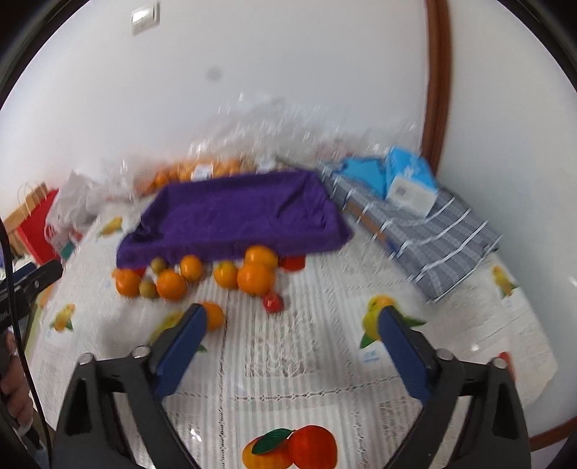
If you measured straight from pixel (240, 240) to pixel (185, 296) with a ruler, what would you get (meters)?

0.104

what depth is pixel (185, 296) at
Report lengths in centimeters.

25.7

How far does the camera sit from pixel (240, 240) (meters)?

0.282

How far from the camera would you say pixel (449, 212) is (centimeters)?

34.1

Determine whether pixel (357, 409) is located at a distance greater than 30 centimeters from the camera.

No

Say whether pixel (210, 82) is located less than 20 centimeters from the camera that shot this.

No

